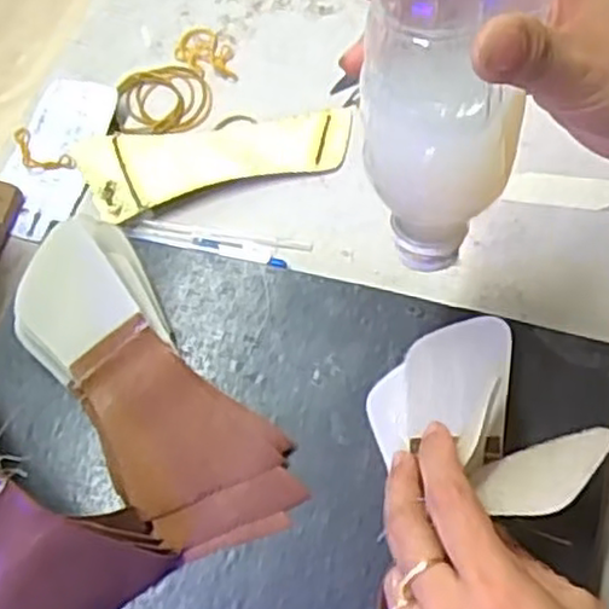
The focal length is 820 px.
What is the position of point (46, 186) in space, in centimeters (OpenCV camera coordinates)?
(-14.9, -6.8, 47.5)

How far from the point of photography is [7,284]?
1.504 ft

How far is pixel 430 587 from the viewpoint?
304 mm

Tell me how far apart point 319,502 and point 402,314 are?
0.331 feet

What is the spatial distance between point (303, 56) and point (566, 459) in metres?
0.301

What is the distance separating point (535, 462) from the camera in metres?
0.333

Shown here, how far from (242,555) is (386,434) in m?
0.085

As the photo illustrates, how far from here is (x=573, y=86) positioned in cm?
27.8

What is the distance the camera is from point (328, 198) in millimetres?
463

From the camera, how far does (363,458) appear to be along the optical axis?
38.1 centimetres

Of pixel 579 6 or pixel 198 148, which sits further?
pixel 198 148

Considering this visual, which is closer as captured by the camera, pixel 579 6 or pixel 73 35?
pixel 579 6

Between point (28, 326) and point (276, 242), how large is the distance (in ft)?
0.455

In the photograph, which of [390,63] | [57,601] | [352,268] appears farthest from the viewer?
[352,268]

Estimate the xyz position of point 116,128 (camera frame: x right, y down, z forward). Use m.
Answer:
(-0.113, -0.106, 0.493)

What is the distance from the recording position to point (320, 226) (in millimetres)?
456

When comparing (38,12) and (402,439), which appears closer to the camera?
(402,439)

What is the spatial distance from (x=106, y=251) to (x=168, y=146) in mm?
103

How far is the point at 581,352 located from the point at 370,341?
10.3cm

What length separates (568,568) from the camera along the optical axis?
36.7 cm

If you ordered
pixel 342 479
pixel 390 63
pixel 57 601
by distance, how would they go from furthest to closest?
pixel 342 479, pixel 57 601, pixel 390 63

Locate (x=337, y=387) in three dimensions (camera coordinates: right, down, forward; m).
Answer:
(0.016, 0.040, 0.396)

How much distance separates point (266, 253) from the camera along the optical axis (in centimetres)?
45.0
